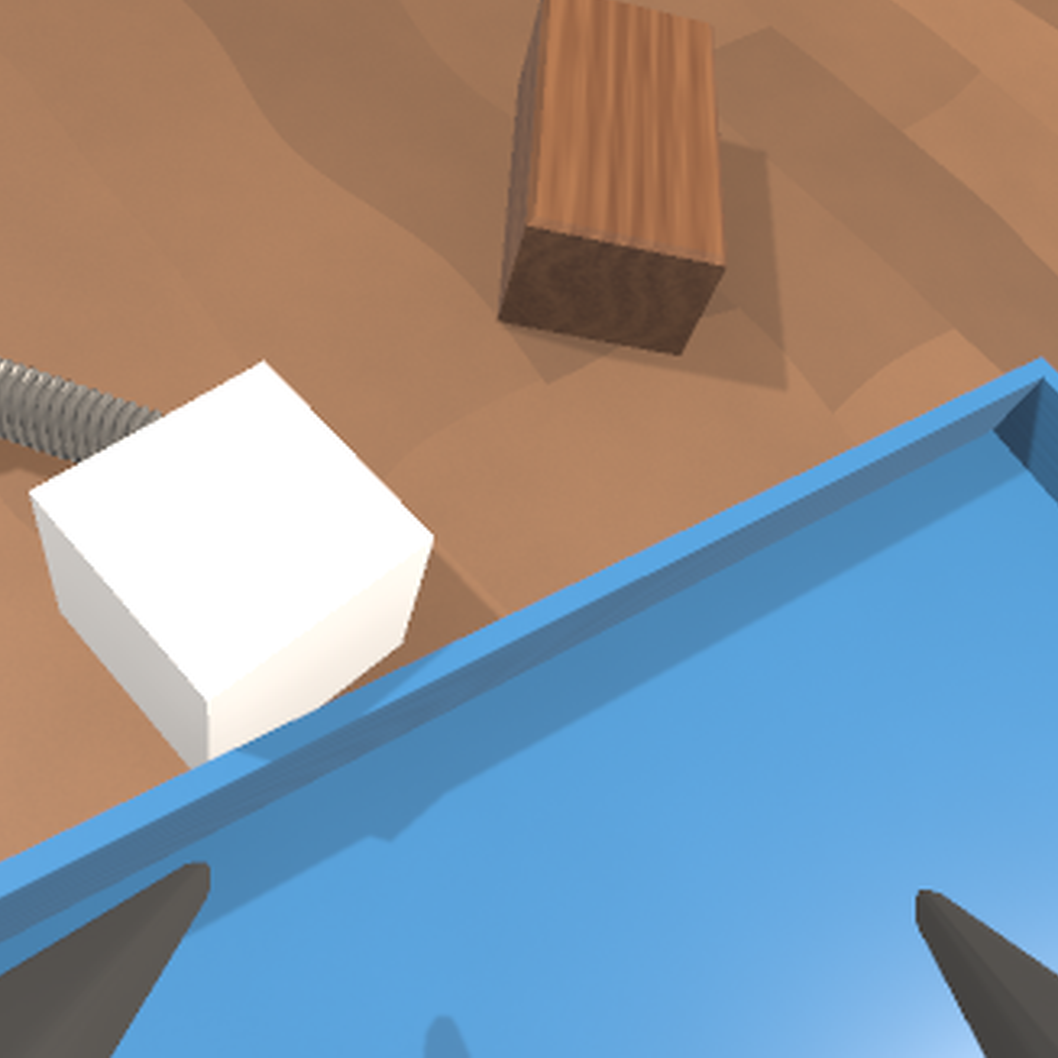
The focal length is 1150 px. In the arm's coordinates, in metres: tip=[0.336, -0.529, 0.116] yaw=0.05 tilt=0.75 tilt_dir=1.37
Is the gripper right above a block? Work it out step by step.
Block: at (231, 564)
Going straight down, the gripper lands at: (477, 976)
Offset right in the picture: about -0.039 m
Offset up in the picture: about 0.038 m
Picture right, in the arm's axes = (cos(yaw), sin(yaw)) = (cos(0.05), sin(0.05)) = (0.999, 0.050)
Picture up, in the arm's axes = (-sin(yaw), cos(yaw)) = (-0.050, 0.999)
Move = offset right * picture right + offset up * picture up = -0.039 * (0.999, 0.050) + 0.038 * (-0.050, 0.999) = (-0.041, 0.036) m
Target = tip + move = (0.336, -0.529) + (-0.041, 0.036) = (0.295, -0.493) m
Length of the move = sqrt((-0.041)^2 + 0.036^2) = 0.055 m
Lined up (within 0.02 m)? 0.055 >= 0.02, so no
